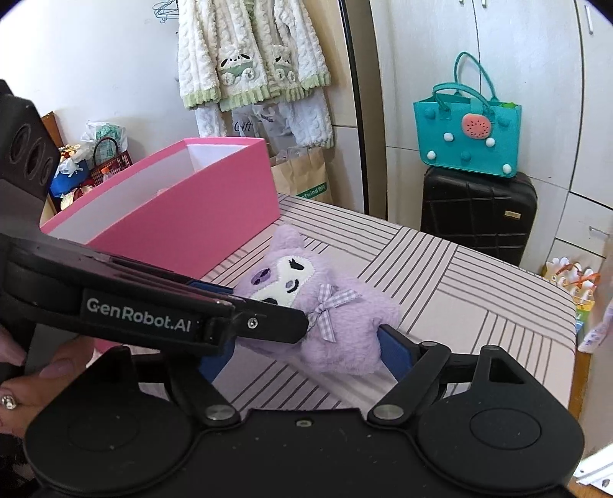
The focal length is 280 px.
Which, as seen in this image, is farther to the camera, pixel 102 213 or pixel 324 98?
pixel 324 98

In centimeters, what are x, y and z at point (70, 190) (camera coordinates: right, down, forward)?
(-99.0, -32.2, 88.4)

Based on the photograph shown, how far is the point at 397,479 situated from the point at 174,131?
1.645 metres

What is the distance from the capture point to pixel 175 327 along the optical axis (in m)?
0.078

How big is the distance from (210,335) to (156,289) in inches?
0.90

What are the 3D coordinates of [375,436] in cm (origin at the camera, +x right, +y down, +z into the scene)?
(1.4, 3.4, 4.9)

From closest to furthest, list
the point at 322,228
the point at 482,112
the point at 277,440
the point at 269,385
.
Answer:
the point at 277,440 → the point at 269,385 → the point at 322,228 → the point at 482,112

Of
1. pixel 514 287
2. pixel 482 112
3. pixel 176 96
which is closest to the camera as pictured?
pixel 514 287

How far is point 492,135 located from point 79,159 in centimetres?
146.8

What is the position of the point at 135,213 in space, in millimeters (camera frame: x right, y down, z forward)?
(-149, -47, 220)

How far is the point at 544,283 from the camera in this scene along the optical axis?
217 mm

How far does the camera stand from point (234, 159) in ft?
0.941

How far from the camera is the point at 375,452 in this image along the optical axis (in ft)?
0.144

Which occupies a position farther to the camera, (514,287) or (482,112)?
(482,112)

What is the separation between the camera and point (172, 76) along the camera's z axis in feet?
3.754

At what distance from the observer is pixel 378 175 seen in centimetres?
132.0

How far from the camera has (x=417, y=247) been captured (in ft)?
0.953

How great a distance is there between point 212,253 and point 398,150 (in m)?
0.888

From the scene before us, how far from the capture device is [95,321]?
62 mm

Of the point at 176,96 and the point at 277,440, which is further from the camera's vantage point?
the point at 176,96

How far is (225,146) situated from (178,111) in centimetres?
126.0

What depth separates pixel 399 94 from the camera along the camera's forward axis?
2.646 ft
